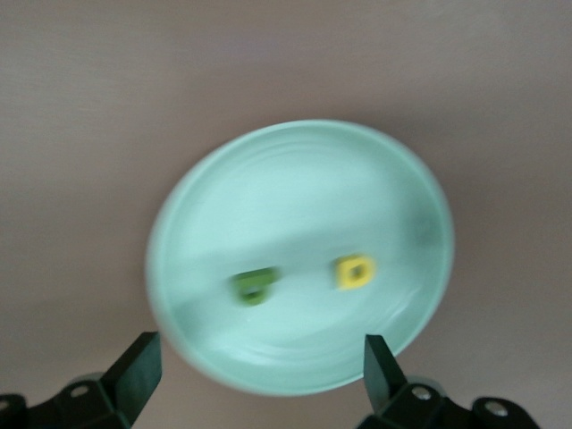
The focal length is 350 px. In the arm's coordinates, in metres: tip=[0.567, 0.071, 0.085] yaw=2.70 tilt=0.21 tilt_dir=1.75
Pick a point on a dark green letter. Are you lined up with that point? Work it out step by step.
Dark green letter: pixel (254, 286)
Where the gripper would land: (256, 267)
Error right in the picture ≈ -0.003 m
Error up in the picture ≈ -0.013 m
Picture right, in the arm's axes = (cos(yaw), sin(yaw)) = (cos(2.70), sin(2.70)) = (-0.904, 0.427)
Picture up, in the arm's axes = (-sin(yaw), cos(yaw)) = (-0.427, -0.904)
Move = error right * picture right + error up * picture up = -0.003 * (-0.904, 0.427) + (-0.013) * (-0.427, -0.904) = (0.008, 0.010) m
Goal = tip + move = (0.567, 0.071) + (0.008, 0.010) = (0.575, 0.081) m
Distance to move = sqrt(0.008^2 + 0.010^2) = 0.013 m
Lined up (within 0.02 m)? 0.013 < 0.02, so yes
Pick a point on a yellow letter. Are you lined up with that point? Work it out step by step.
Yellow letter: pixel (353, 271)
Where the gripper would land: (256, 267)
Error right in the picture ≈ 0.071 m
Error up in the picture ≈ -0.007 m
Picture right, in the arm's axes = (cos(yaw), sin(yaw)) = (cos(2.70), sin(2.70)) = (-0.904, 0.427)
Picture up, in the arm's axes = (-sin(yaw), cos(yaw)) = (-0.427, -0.904)
Move = error right * picture right + error up * picture up = 0.071 * (-0.904, 0.427) + (-0.007) * (-0.427, -0.904) = (-0.061, 0.037) m
Goal = tip + move = (0.567, 0.071) + (-0.061, 0.037) = (0.506, 0.108) m
Distance to move = sqrt((-0.061)^2 + 0.037^2) = 0.071 m
Lined up (within 0.02 m)? 0.071 >= 0.02, so no
